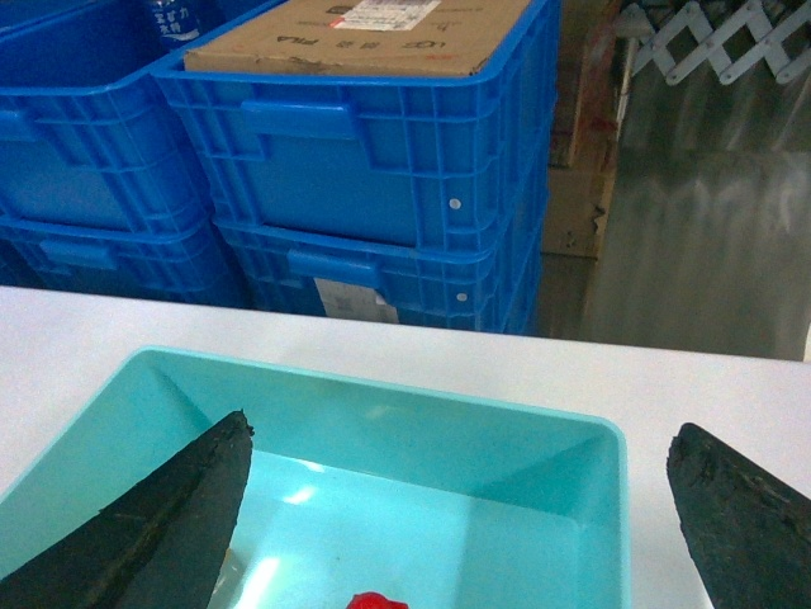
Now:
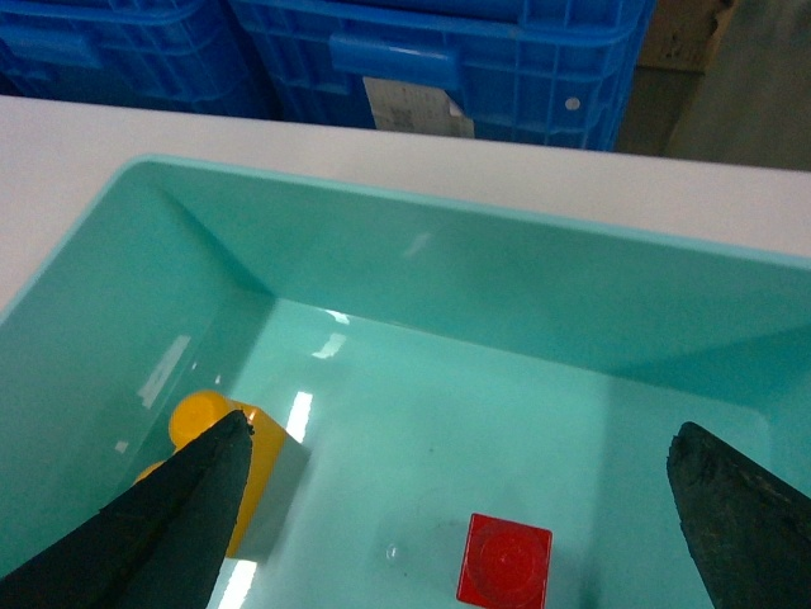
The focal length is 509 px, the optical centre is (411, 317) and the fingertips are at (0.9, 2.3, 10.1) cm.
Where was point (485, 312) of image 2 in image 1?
[380, 452]
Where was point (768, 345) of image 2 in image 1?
[552, 467]
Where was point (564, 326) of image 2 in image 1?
[433, 462]
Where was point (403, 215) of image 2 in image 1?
[326, 387]
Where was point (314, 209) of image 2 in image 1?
[265, 384]
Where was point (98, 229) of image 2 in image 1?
[107, 396]
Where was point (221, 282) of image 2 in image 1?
[191, 433]
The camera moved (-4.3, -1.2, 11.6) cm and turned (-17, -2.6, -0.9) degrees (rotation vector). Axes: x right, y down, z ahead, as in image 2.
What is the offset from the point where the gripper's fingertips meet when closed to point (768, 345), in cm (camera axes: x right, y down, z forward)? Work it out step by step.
Match in image 1: (552, 467)
Lens distortion: small
Corrected for the turn = (552, 467) rotated by (17, 2.6, 0.9) degrees = (570, 315)
Shift in x = 570 - 768 = -198 px
Pixels from centre = 570 - 411 = 159 px
Depth = (focal length × move right - pixels from centre × move ahead) / shift = (509 × (-4.3) - 159 × 11.6) / (-198) = (-2188.7 - 1844.4) / (-198) = -4033.1 / (-198) = 20.4 cm
Right of the camera ≈ 14.5 cm
Down from the camera ≈ 1.1 cm
Offset = (right, down, depth) - fingertips = (14.5, 1.1, 20.4) - (0.9, 2.3, 10.1) = (13.6, -1.2, 10.3) cm
Between the fingers? no
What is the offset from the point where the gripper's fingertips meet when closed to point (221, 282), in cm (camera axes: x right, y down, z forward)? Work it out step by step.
Match in image 1: (191, 433)
Lens distortion: small
Corrected for the turn = (191, 433) rotated by (17, 2.6, 0.9) degrees = (222, 276)
Shift in y = 276 - 282 = -6 px, too small to triangulate
Depth ≈ 29.7 cm
Right of the camera = (x - centre x) × depth / focal length = (221 - 411) × 29.7 / 509 = -11.1 cm
Down from the camera = (y - centre y) × depth / focal length = (282 - 317) × 29.7 / 509 = -2.0 cm
Offset = (right, down, depth) - fingertips = (-11.1, -2.0, 29.7) - (0.9, 2.3, 10.1) = (-12.0, -4.3, 19.6) cm
Between the fingers? no
